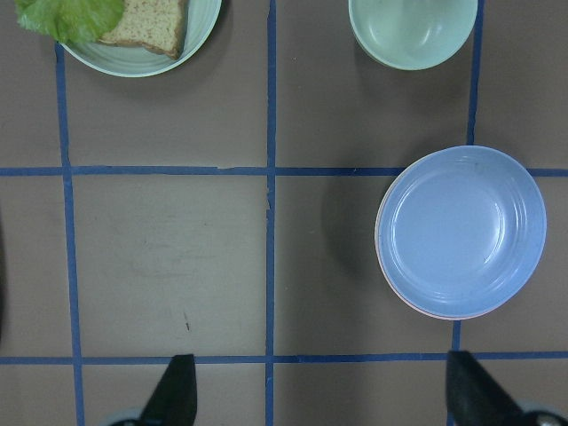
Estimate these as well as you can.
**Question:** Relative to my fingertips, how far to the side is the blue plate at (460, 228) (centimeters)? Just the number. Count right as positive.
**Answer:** +19.9

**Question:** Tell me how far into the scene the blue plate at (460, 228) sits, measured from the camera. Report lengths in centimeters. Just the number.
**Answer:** 50.8

